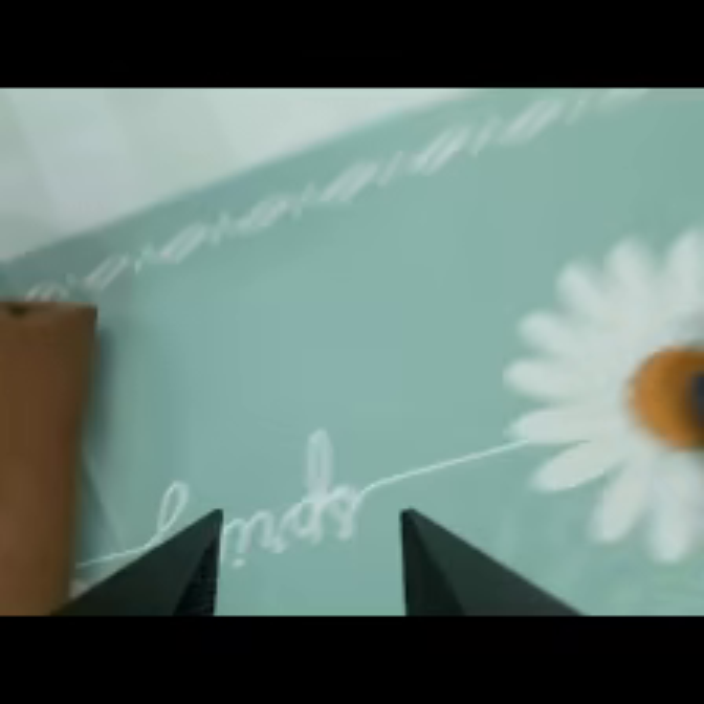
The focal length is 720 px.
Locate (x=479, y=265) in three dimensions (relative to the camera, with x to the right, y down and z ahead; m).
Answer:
(0.067, -0.049, 0.278)

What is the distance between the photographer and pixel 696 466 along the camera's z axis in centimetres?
27.6

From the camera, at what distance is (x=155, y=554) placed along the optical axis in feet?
0.520

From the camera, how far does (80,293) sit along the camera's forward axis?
31.7 centimetres

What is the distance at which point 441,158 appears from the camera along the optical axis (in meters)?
0.280

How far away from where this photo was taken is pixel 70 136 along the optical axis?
308 mm

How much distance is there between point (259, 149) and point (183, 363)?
0.095 meters

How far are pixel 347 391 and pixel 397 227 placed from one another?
69 millimetres

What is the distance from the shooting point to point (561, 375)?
279 millimetres

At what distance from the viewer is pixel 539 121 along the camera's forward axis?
0.892 feet

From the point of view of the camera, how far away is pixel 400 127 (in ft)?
0.927

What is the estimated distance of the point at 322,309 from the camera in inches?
11.66

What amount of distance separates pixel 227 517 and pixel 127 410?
0.066 metres

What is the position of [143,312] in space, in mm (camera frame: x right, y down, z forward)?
(-71, -34, 313)

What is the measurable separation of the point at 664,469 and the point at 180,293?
207mm

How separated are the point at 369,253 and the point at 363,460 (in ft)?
0.280

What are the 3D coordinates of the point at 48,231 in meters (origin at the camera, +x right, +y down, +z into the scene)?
(-0.113, -0.070, 0.316)

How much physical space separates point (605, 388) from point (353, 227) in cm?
11.6
